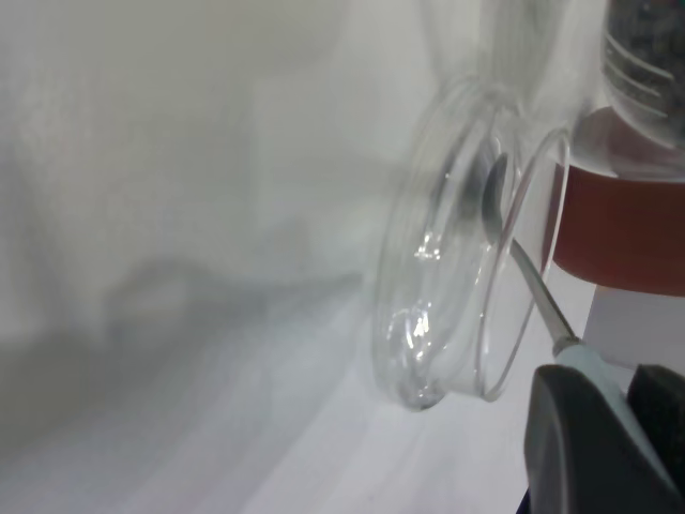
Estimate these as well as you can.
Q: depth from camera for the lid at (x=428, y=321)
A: Around 19.4 centimeters.
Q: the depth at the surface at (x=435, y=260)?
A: Around 18.4 centimeters.
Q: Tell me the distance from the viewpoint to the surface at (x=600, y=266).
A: Around 33.8 centimeters.
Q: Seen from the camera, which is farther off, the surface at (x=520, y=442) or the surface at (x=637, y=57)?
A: The surface at (x=520, y=442).
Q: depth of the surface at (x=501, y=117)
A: Around 20.4 centimeters.
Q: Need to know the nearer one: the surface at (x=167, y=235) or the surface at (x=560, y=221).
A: The surface at (x=167, y=235).
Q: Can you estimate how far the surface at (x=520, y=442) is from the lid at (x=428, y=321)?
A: Around 33.1 centimeters.
